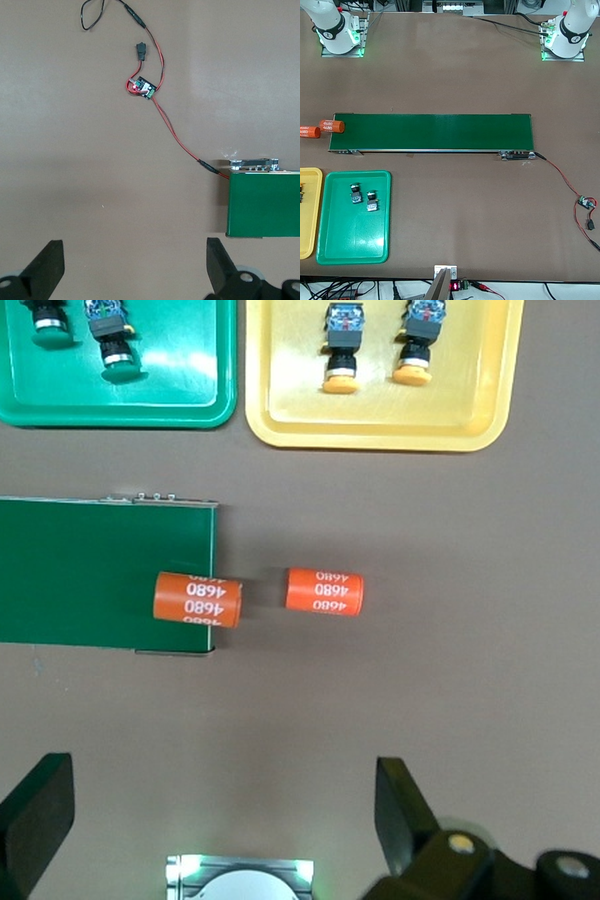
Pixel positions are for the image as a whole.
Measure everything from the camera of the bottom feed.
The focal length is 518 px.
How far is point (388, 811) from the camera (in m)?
0.131
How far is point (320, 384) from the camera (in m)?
0.535
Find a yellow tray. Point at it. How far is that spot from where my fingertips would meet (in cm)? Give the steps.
Where the fingertips would meet: pixel (229, 769), depth ≈ 16.4 cm
Yellow tray: pixel (367, 435), depth ≈ 53.0 cm
Ahead = object depth - fingertip depth = 53.0 - 16.4 = 36.6 cm
Right of the fingertips ≈ 11.8 cm
Down from the fingertips ≈ -21.1 cm
Total distance = sqrt(ahead^2 + right^2 + down^2) = sqrt(36.6^2 + 11.8^2 + (-21.1)^2) = 43.9 cm
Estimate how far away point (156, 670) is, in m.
0.618
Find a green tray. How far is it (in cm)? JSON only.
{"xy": [115, 409], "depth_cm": 53.1}
